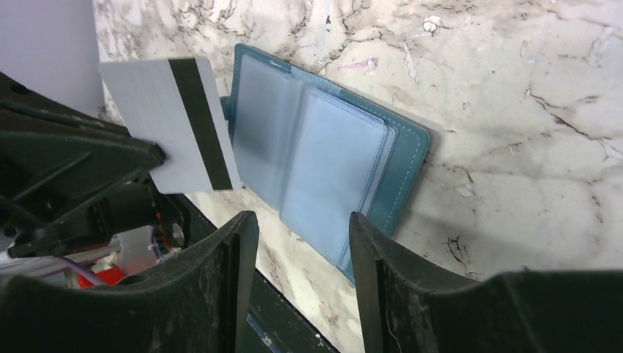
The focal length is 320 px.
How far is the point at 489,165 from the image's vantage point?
0.131 m

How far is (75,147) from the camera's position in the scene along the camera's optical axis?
0.543ft

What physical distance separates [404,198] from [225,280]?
3.72 inches

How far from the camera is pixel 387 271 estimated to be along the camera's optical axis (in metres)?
0.079

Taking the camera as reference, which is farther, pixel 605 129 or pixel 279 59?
pixel 279 59

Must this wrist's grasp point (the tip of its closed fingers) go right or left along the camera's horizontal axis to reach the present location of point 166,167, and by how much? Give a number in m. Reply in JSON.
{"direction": "left", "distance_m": 0.081}

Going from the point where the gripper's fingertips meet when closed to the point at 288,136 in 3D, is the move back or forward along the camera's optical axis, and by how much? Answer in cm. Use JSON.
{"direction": "forward", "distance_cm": 5.4}

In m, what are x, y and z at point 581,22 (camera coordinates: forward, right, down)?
(0.102, 0.087, -0.051)

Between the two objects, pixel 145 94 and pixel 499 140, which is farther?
pixel 145 94

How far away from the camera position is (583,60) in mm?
104

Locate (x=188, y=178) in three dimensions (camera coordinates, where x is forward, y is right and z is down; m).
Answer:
(0.191, -0.075, 0.000)

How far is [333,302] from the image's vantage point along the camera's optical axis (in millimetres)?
221

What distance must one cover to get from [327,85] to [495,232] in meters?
0.111

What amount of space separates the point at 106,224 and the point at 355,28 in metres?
0.376

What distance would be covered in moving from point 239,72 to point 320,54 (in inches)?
2.87

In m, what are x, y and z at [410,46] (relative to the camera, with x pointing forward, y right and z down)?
(0.145, 0.044, -0.060)

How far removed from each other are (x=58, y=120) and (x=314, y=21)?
15.0 cm

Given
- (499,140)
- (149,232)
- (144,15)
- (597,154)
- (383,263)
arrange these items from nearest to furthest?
(383,263) → (597,154) → (499,140) → (144,15) → (149,232)

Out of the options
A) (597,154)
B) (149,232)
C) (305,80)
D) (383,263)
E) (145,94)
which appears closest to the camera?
(383,263)

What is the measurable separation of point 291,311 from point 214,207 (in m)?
0.131

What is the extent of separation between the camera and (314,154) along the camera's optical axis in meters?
0.188

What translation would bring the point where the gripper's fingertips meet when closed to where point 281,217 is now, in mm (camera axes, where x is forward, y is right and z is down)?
(79, -18, 9)

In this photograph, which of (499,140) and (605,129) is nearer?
(605,129)

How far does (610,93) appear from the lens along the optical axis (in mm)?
101

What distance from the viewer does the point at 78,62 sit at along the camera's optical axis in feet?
1.789

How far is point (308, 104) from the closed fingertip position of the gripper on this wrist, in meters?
0.071

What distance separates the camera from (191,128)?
0.559 ft
